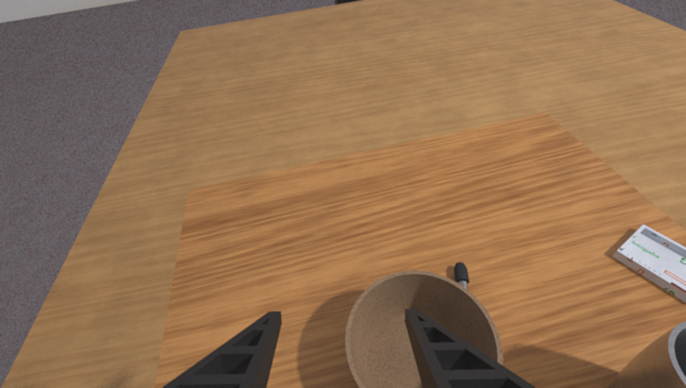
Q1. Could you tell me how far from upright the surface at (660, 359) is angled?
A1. 1°.

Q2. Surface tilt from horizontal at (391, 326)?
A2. 0°.

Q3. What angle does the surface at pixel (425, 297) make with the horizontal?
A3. 78°.

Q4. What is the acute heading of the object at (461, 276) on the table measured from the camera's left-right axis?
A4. 84°.

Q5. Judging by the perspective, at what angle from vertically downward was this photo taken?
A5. 43°.

